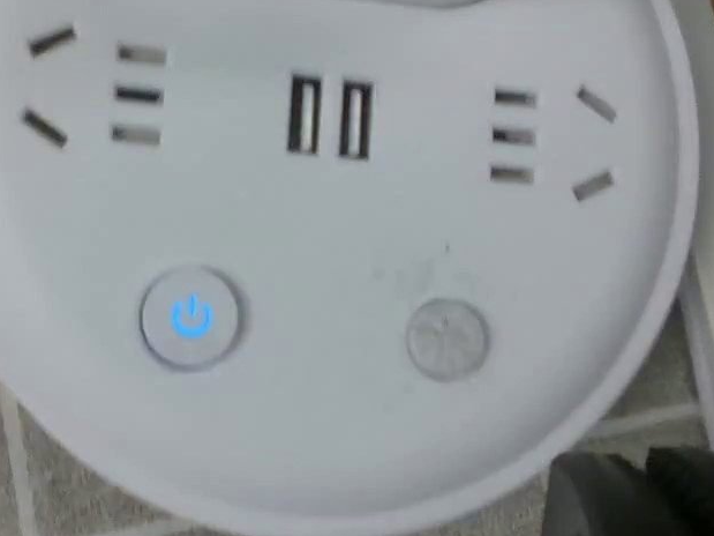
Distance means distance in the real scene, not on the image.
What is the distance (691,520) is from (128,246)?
90 millimetres

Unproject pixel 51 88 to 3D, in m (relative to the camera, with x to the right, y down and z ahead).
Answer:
(-0.047, -0.028, 0.158)

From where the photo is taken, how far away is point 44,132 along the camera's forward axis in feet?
0.513

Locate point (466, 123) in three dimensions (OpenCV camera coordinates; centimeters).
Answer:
(1.8, -2.4, 17.6)

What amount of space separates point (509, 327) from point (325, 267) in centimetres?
3.2

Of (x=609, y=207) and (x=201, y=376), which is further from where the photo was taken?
(x=609, y=207)

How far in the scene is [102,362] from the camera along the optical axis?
15.7 cm

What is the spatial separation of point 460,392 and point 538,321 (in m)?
0.018

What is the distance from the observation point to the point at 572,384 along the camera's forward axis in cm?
17.7

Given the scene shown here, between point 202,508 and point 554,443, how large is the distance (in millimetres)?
58

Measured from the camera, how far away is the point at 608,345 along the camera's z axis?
0.180 m

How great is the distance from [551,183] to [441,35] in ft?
0.101

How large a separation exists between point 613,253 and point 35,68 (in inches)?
3.91

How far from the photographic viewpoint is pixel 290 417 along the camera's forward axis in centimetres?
16.3

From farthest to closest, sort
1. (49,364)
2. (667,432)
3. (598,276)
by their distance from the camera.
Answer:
(667,432)
(598,276)
(49,364)

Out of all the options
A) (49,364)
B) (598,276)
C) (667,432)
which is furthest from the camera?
(667,432)

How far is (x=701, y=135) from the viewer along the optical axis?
0.211 meters

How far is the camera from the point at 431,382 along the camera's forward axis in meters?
0.169

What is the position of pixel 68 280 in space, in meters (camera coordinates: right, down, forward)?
(-0.044, 0.002, 0.156)

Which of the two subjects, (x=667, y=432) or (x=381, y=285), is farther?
(x=667, y=432)

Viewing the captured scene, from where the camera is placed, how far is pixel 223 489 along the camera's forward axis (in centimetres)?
16.1

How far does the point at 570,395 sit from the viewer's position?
0.176 m
